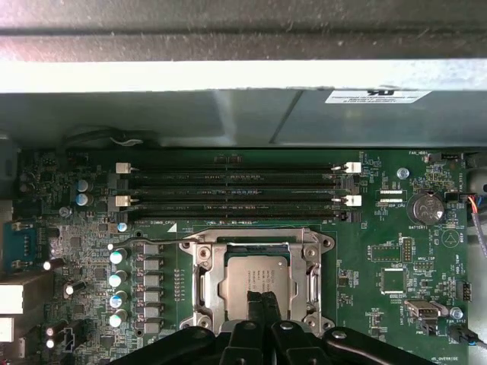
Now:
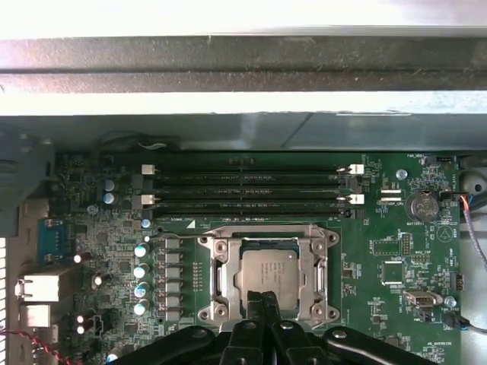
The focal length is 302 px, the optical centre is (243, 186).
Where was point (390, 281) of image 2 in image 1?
[390, 290]
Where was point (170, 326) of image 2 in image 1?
[150, 339]
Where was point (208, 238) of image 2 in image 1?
[191, 243]
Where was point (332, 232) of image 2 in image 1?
[326, 236]
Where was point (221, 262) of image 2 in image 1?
[204, 269]
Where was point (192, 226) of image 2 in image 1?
[174, 230]
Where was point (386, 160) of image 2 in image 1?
[386, 158]
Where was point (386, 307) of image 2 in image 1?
[385, 319]
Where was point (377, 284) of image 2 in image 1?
[376, 294]
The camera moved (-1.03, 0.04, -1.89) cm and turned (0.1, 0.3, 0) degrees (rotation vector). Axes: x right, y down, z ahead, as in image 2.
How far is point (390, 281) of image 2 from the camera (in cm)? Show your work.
Same point in image 1: (390, 290)
Lens distortion: small
Corrected for the turn = (390, 290) rotated by (-0.1, -0.3, 0) degrees = (388, 290)
Shift in y = 290 - 281 = 9 px, too small to triangulate
Estimated depth ≈ 22.1 cm
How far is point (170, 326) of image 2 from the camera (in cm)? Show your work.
Same point in image 1: (150, 339)
Lens distortion: small
Corrected for the turn = (150, 339) rotated by (-0.1, -0.3, 0) degrees = (148, 340)
Shift in x = 148 - 170 = -22 px
Pixels from centre = 148 - 243 = -95 px
Depth = (focal length × move right - pixels from centre × move ahead) / shift = (302 × (-1.03) - (-95) × (-1.89)) / (-22) = (-311.06 - 179.55) / (-22) = -490.61 / (-22) = 22.3 cm
